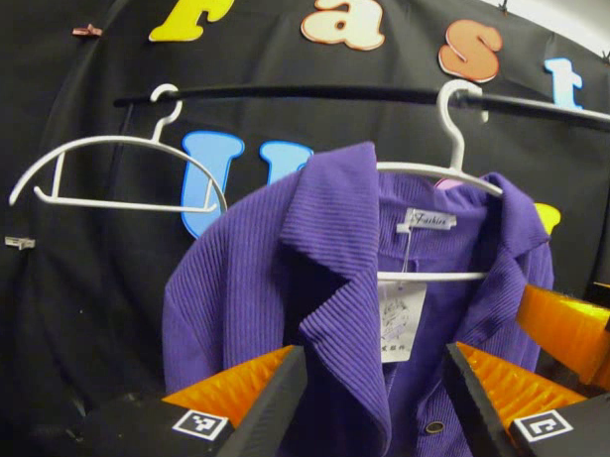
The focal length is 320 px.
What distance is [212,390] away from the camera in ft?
0.350

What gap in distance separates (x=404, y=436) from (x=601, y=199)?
971 mm

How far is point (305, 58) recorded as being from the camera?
2.364ft

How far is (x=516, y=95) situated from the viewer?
692 mm

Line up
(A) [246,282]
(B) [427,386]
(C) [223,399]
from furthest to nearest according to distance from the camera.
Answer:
(B) [427,386]
(A) [246,282]
(C) [223,399]

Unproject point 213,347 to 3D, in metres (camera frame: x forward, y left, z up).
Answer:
(0.195, 0.065, -0.090)

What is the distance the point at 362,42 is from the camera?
2.342 ft

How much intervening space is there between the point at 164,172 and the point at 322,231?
2.329 ft

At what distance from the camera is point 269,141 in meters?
0.740

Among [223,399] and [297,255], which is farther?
[297,255]

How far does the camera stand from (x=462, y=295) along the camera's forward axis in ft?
0.865

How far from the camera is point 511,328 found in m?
0.235

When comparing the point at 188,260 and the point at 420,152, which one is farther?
the point at 420,152

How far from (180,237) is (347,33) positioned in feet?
2.488

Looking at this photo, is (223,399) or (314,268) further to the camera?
(314,268)

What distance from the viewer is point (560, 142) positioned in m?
0.668

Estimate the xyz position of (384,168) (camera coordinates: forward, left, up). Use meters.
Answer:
(0.217, -0.056, 0.049)

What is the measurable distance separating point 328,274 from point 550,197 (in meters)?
0.838

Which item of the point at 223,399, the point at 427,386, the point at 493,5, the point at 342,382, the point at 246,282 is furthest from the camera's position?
the point at 493,5

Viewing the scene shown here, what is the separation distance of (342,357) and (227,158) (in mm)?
673

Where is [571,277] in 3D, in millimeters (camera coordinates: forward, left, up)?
(706, -794, -197)

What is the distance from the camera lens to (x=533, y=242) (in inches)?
9.31

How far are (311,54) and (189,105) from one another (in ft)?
1.168
